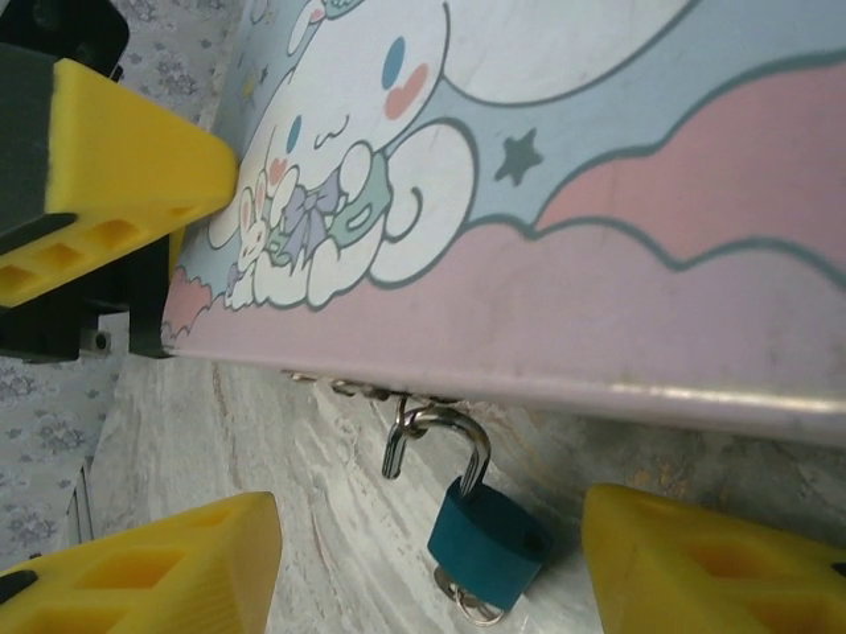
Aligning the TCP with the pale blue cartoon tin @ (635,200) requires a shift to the right.
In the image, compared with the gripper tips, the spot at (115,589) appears lower.
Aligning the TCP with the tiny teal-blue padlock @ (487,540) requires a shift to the right.
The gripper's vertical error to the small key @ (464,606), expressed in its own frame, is 2.1 in down.
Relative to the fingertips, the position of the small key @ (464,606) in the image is lower.
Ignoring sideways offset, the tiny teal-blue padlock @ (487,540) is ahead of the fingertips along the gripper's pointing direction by 0.3 in.
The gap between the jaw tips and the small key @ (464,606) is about 2.2 in.
